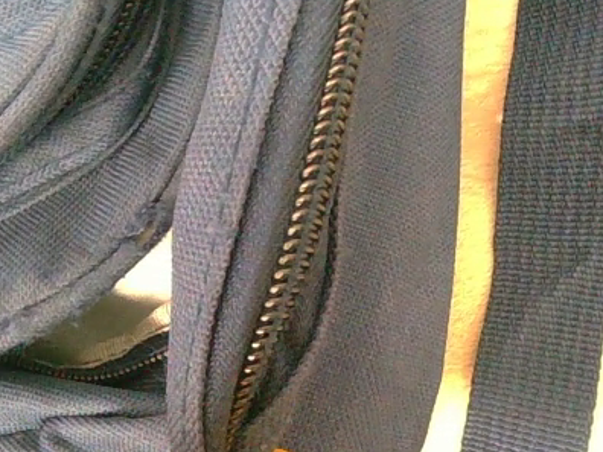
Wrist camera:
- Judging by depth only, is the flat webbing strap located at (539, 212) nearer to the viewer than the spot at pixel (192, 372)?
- No
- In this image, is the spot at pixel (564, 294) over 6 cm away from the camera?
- Yes
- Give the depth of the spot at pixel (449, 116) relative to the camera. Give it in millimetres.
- Roughly 116 mm from the viewpoint.
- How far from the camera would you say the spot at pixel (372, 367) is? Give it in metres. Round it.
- Roughly 0.11 m.
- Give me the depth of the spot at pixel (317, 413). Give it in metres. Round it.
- Estimated at 0.10 m.
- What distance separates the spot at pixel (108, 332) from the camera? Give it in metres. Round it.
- Roughly 0.14 m.
